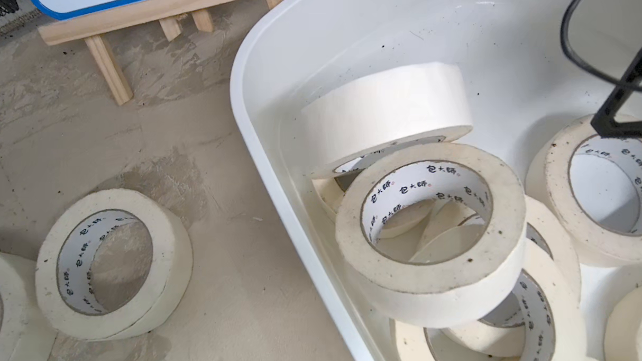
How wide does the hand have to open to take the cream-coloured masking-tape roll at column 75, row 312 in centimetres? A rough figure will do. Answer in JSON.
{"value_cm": 12}
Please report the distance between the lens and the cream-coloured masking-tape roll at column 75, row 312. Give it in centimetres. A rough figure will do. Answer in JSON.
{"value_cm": 27}
